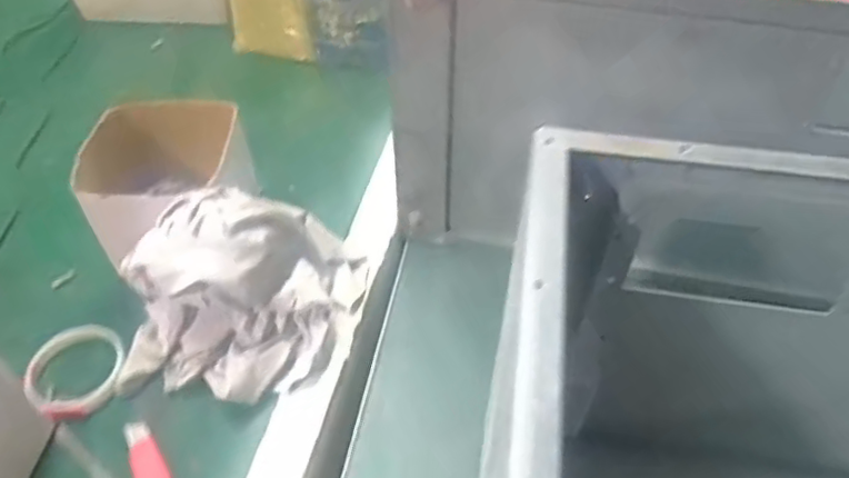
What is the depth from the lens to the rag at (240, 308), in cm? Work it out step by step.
Edge pixels: (119, 275), (366, 275)
Real size parallel to the image plane ~ 22.0 cm
Size in the image = 366 - 119 = 247 px
Focal length ~ 680 px
Depth = focal length * real size / size in the image = 680 * 22.0 / 247 = 60.6 cm
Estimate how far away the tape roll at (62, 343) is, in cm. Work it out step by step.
Edge pixels: (25, 371), (119, 371)
Real size parallel to the image plane ~ 8.4 cm
Size in the image = 119 - 25 = 94 px
Depth = focal length * real size / size in the image = 680 * 8.4 / 94 = 60.8 cm
